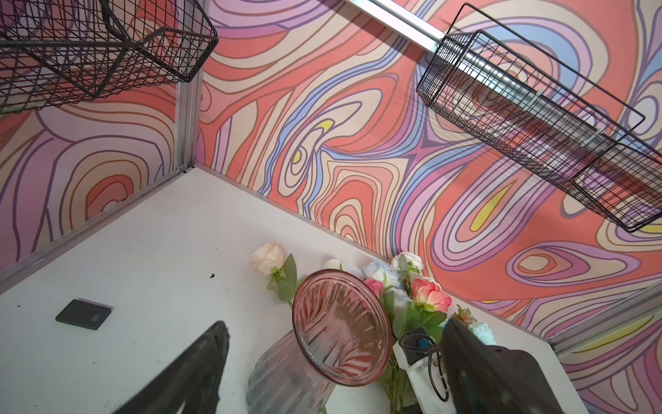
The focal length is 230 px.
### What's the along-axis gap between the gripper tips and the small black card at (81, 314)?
14.9cm

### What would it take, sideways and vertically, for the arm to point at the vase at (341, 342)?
right 1.1cm, down 15.0cm

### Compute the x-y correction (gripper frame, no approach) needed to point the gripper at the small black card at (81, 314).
left 32.3cm, down 16.6cm

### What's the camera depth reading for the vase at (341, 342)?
24.9cm

